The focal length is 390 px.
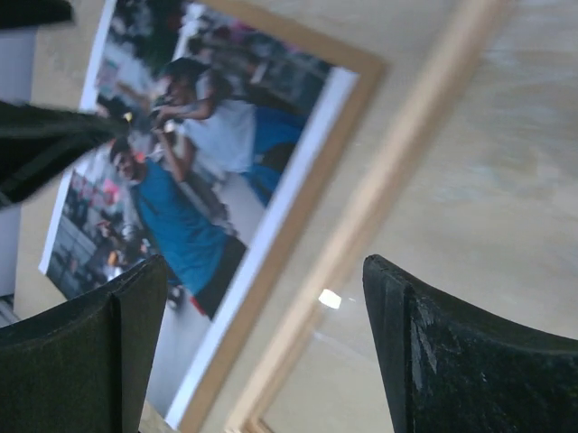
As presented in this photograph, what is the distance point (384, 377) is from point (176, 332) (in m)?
0.318

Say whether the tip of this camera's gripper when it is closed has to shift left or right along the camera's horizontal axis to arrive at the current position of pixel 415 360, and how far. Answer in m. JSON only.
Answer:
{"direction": "right", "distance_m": 0.041}

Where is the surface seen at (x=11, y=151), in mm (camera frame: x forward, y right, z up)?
(187, -138, 33)

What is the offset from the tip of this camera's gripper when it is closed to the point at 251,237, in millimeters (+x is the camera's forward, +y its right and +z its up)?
(193, -24, -1)

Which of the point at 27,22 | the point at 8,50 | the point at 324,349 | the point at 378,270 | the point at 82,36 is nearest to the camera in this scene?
the point at 378,270

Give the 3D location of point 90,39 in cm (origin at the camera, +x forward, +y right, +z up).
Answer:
(43.1, -22.4, 20.0)

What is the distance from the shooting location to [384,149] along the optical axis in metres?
0.280

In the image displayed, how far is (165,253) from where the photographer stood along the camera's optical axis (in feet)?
1.304

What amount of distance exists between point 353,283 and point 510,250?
107 millimetres

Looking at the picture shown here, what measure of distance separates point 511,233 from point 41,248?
0.559m

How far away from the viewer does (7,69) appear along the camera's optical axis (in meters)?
0.505

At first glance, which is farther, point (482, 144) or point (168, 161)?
point (168, 161)

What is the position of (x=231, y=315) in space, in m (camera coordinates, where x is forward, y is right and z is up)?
(0.360, -0.053, -0.092)

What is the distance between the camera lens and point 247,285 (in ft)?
1.144

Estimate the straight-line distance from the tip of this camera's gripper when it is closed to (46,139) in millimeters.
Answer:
139

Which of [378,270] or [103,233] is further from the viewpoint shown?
[103,233]

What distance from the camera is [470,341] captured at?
0.073 metres

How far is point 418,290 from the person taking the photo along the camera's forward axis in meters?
0.107

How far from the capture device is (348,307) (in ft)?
0.996

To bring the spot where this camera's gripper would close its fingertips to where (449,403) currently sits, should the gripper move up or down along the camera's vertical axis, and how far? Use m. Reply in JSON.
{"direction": "down", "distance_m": 0.021}

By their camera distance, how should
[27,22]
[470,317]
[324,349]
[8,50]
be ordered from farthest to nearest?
[8,50]
[324,349]
[27,22]
[470,317]

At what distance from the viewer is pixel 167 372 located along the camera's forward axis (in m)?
0.411

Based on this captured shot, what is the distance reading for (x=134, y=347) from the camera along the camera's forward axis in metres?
0.109

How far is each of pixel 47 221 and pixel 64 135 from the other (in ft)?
1.228

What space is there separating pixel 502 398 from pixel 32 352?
0.252 feet

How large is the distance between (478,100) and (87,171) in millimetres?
410

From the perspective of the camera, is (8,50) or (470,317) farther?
(8,50)
